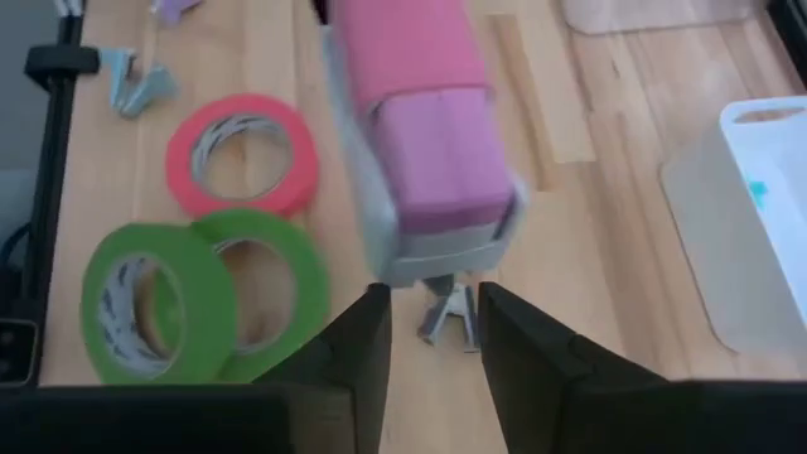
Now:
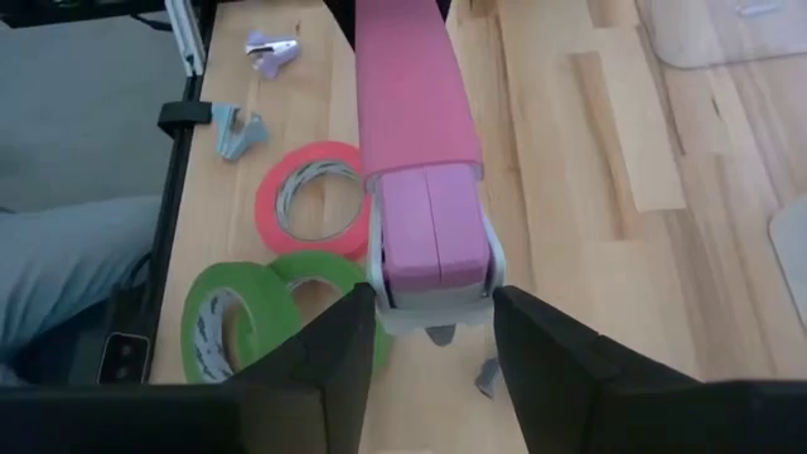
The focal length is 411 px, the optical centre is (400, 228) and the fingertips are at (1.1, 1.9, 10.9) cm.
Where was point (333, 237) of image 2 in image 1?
[261, 196]
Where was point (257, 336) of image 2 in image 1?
[183, 306]
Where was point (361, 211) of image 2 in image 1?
[291, 168]
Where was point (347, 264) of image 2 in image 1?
[282, 222]
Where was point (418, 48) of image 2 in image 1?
out of view
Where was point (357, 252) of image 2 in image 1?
[290, 209]
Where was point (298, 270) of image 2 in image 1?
[226, 231]
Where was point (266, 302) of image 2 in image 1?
[191, 267]
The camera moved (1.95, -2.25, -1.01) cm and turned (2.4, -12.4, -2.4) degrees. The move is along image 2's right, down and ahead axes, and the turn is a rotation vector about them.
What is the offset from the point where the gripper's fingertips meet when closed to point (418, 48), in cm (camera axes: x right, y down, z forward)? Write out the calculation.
Same point in image 1: out of view, so can't triangulate
Depth ~ 14.9 cm
Right of the camera = (x - centre x) * depth / focal length = (418 - 400) * 14.9 / 411 = 0.7 cm
Down from the camera = (y - centre y) * depth / focal length = (48 - 228) * 14.9 / 411 = -6.5 cm
Offset = (right, down, depth) - fingertips = (0.7, -6.5, 14.9) - (1.1, 1.9, 10.9) = (-0.4, -8.4, 4.0) cm
Would the fingertips close on that exact spot? no
